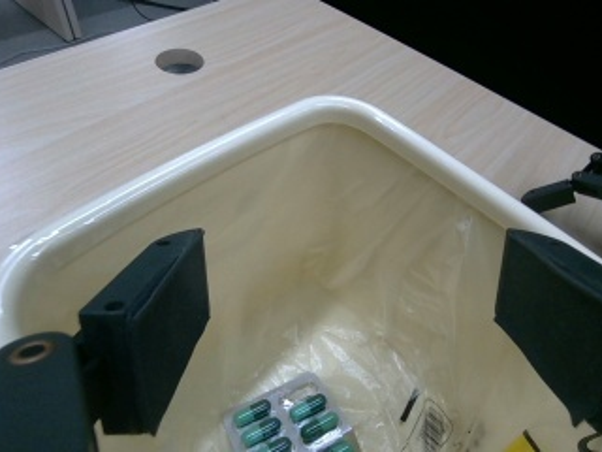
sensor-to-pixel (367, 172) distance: 191 millimetres
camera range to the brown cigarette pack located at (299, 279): no brown cigarette pack visible
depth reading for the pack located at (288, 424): 225 millimetres
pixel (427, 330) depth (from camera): 226 millimetres
